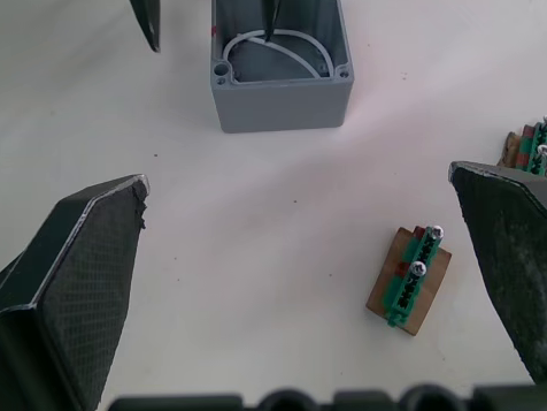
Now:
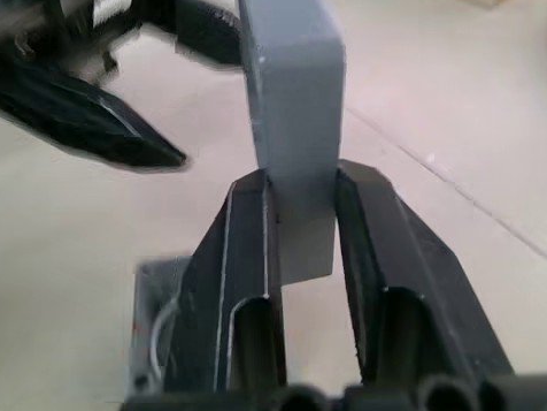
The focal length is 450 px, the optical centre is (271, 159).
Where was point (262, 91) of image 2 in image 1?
moved
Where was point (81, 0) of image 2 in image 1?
out of view
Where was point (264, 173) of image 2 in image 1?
on the gripper
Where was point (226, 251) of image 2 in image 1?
on the gripper
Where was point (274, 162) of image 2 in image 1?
moved
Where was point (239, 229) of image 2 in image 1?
on the gripper
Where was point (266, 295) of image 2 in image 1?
on the gripper
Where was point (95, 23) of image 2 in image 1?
out of view
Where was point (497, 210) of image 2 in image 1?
out of view
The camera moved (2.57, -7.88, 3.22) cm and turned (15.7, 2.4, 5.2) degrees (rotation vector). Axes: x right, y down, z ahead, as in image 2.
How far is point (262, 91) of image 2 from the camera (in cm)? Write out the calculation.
Match in image 1: it moved, so can't triangulate
Depth by eye ≈ 7.9 cm
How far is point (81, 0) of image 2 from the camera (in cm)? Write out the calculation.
Match in image 1: out of view, so can't triangulate
Depth by eye ≈ 18.7 cm
